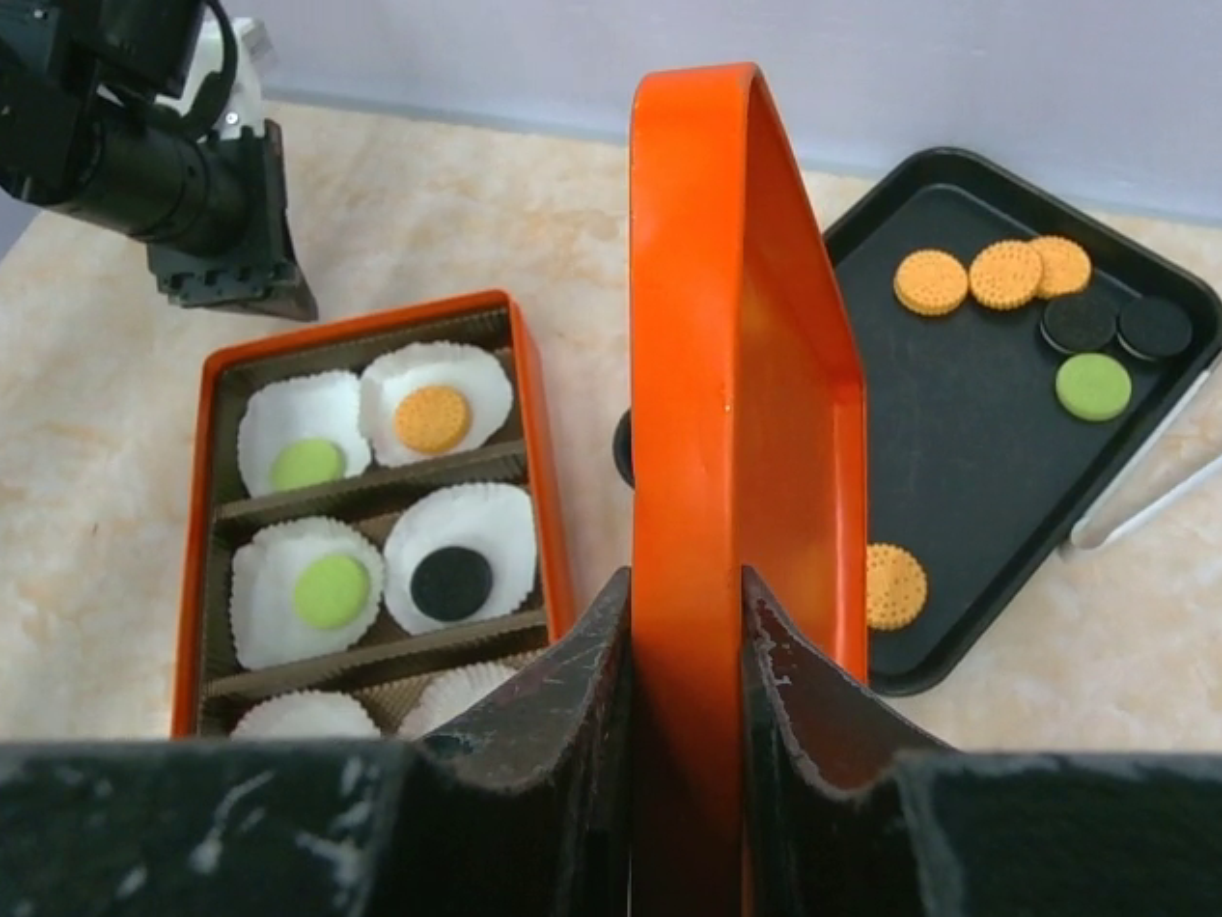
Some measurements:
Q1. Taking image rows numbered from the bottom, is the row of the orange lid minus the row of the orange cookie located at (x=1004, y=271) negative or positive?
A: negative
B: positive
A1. A

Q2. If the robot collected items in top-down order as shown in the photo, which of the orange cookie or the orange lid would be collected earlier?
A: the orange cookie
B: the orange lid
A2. A

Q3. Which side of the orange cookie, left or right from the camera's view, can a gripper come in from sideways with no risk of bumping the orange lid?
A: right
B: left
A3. A

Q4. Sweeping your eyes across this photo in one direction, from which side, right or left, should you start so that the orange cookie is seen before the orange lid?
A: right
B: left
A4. A

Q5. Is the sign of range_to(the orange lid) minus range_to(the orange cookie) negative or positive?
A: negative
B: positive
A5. A

